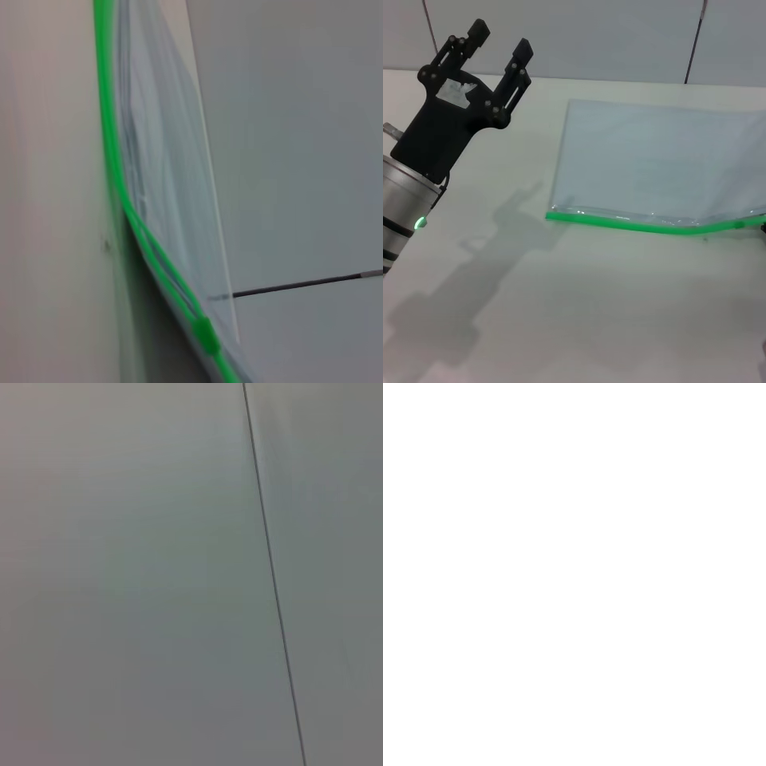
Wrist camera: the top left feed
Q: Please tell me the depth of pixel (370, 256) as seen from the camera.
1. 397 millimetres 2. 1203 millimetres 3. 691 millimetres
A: 1.
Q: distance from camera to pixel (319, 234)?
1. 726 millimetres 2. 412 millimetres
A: 2.
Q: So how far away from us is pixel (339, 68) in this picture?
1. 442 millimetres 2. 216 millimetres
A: 1.
